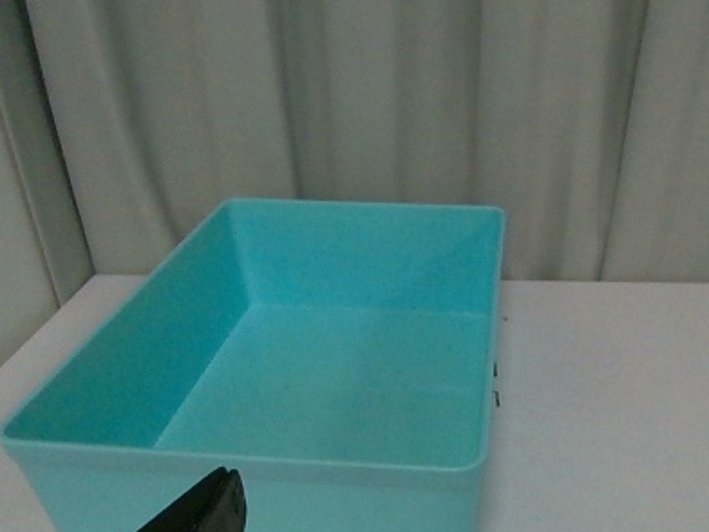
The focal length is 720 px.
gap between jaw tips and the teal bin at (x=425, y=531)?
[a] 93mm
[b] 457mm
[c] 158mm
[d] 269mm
d

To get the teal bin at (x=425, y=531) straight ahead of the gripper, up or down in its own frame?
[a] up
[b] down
b

